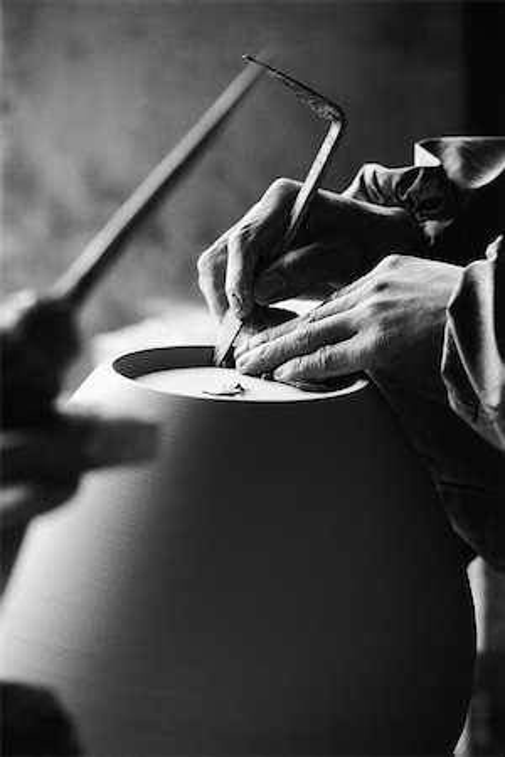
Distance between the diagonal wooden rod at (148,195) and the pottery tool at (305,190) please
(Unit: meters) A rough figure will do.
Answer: They're about 0.34 metres apart.
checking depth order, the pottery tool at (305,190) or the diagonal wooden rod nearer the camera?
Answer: The diagonal wooden rod is nearer.
